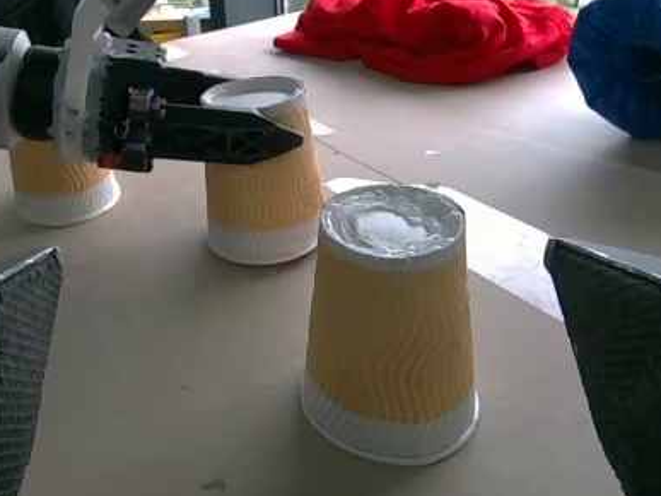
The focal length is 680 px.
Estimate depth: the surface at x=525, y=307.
34.3 cm
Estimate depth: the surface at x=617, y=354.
9.0 cm
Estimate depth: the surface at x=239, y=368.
30.5 cm
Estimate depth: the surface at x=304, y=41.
70.2 cm
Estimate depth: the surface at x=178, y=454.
26.3 cm
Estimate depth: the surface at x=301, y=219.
36.8 cm
